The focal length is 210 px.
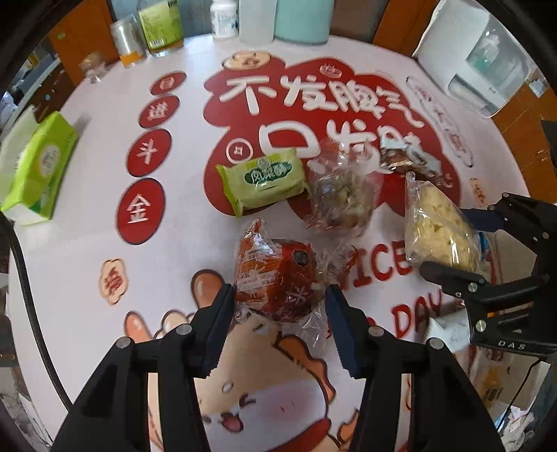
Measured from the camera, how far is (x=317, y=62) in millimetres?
249

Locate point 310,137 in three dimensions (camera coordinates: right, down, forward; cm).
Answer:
(3.4, -9.8, 19.6)

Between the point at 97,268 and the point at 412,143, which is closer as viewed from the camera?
the point at 97,268

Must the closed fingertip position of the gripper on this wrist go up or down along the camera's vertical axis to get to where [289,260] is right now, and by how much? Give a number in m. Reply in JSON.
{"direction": "up", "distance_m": 0.023}

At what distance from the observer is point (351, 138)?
0.661 ft

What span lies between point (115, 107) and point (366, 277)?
0.378 meters

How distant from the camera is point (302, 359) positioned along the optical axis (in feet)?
0.459

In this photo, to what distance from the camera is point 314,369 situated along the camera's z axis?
138 millimetres

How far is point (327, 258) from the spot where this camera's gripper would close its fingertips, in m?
0.054

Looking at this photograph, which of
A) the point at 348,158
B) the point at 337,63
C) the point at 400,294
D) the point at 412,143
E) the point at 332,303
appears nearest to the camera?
the point at 332,303

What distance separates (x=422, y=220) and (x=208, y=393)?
0.670 feet

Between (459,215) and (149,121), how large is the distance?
0.328m

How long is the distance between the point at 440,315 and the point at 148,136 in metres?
0.357

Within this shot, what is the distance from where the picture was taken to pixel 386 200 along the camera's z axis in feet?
0.602

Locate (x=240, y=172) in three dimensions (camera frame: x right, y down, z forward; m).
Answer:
(-0.028, -0.049, 0.160)

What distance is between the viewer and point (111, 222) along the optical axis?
0.509 feet

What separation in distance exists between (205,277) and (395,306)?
0.515 feet

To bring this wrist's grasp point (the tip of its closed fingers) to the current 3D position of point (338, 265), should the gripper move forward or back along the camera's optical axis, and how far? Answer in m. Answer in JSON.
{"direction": "forward", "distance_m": 0.032}

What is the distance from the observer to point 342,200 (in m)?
0.150

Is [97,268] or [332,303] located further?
[97,268]

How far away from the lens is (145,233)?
15.6cm

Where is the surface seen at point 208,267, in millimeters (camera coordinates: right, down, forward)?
(-52, 24, 153)

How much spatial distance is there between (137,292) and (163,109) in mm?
206

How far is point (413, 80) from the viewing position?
0.276 meters

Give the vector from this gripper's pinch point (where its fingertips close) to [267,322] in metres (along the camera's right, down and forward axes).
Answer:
(-0.006, 0.028, 0.016)

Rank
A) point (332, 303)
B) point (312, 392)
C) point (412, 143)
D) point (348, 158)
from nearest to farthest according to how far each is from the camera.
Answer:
point (332, 303)
point (312, 392)
point (348, 158)
point (412, 143)

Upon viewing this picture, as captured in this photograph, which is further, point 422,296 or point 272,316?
point 422,296
